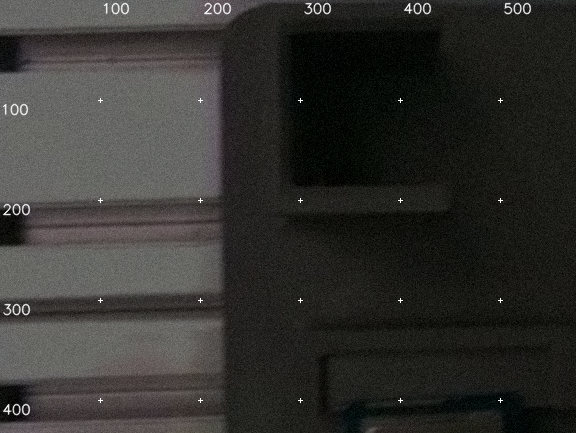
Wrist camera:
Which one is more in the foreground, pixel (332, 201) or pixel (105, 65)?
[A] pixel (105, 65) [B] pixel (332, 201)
[B] pixel (332, 201)
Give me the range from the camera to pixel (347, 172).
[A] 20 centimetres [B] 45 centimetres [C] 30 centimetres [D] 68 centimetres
[A] 20 centimetres
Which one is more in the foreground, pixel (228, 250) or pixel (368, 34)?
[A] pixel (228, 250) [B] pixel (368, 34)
[B] pixel (368, 34)
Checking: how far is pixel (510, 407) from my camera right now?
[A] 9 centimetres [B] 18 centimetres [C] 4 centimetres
[B] 18 centimetres
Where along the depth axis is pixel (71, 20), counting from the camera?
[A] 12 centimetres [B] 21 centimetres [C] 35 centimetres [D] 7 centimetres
[B] 21 centimetres
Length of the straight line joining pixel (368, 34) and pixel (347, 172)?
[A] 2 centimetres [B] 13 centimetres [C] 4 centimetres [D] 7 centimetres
[C] 4 centimetres
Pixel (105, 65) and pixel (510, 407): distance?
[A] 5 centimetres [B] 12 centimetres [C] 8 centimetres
[B] 12 centimetres
